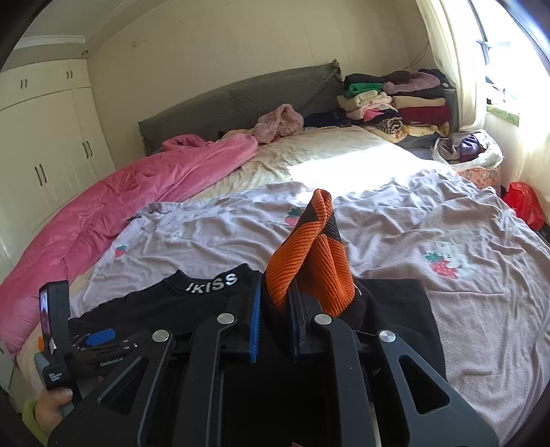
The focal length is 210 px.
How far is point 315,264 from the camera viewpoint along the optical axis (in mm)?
108

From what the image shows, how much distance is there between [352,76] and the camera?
1.28 meters

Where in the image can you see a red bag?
(524, 203)

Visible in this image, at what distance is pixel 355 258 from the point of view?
0.962 ft

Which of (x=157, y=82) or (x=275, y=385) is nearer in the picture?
(x=275, y=385)

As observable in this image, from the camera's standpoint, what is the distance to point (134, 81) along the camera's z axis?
5.381 ft

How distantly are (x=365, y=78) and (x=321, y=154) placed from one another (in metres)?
1.05

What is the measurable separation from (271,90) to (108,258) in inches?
72.05

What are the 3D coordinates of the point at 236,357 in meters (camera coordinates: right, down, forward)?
(-0.012, 0.044, 0.060)

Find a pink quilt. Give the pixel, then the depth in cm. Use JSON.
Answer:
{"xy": [120, 206], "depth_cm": 70.8}

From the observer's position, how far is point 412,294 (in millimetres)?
205

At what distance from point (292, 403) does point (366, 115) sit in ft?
5.42

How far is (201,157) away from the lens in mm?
942

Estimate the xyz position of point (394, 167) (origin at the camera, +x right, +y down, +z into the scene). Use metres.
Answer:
(0.377, -0.182, 0.566)

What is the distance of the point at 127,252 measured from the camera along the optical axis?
54.1 cm

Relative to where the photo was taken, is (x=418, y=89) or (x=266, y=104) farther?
(x=266, y=104)

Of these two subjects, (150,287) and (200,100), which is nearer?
(150,287)

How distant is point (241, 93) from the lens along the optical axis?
5.535 feet

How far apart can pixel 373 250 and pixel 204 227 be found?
1.230 ft
